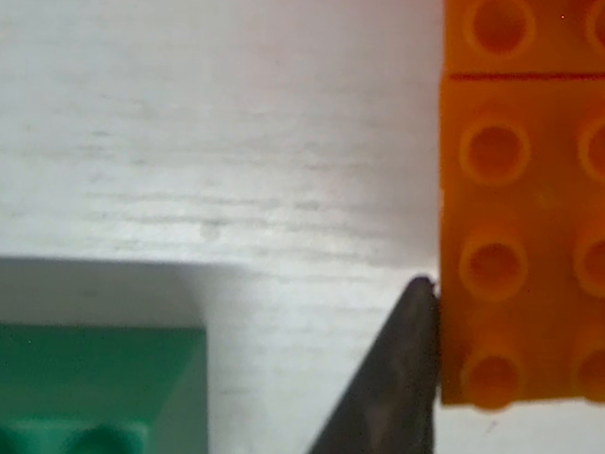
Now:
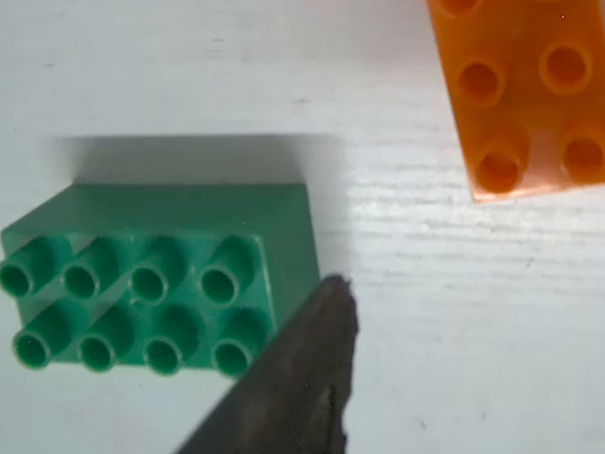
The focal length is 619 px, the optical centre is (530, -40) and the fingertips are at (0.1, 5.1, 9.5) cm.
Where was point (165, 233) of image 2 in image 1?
out of view
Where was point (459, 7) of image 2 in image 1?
[491, 170]
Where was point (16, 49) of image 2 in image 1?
out of view
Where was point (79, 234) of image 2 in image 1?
out of view
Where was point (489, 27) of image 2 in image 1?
[525, 200]
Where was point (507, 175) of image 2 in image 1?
[504, 385]
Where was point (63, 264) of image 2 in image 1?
out of view
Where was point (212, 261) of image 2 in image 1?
out of view
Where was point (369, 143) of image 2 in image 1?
[303, 280]
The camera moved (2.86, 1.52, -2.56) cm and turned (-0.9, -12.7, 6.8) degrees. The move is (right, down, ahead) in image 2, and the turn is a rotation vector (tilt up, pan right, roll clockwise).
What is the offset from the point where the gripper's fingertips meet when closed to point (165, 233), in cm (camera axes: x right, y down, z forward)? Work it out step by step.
Same point in image 1: out of view, so can't triangulate
Depth ≈ 13.3 cm
Right of the camera ≈ -7.9 cm
Down from the camera ≈ 5.5 cm
From the fingertips = (right, down, depth) - fingertips = (-7.9, 5.5, 13.3) - (0.1, 5.1, 9.5) = (-8.0, 0.4, 3.8) cm
If I closed now, would that point be between the fingertips? no
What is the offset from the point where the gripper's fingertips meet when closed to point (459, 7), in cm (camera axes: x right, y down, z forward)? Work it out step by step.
Same point in image 1: (491, 170)
Lens distortion: small
Without the rotation = (491, 170) rotated by (0.9, 12.7, -6.8) degrees = (654, 157)
Disparity in x = 654 - 459 = 195 px
Pixels from centre = 654 - 530 = 124 px
Depth = (focal length * move right - pixels from centre * move ahead) / disparity = (619 * 2.86 - 124 * (-2.56)) / 195 = (1770.34 - (-317.44)) / 195 = 2087.78 / 195 = 10.7 cm
Right of the camera = (x - centre x) * depth / focal length = (459 - 530) * 10.7 / 619 = -1.2 cm
Down from the camera = (y - centre y) * depth / focal length = (7 - (-40)) * 10.7 / 619 = 0.8 cm
From the fingertips = (right, down, depth) - fingertips = (-1.2, 0.8, 10.7) - (0.1, 5.1, 9.5) = (-1.3, -4.3, 1.2) cm
If I closed now, would that point be between the fingertips? no
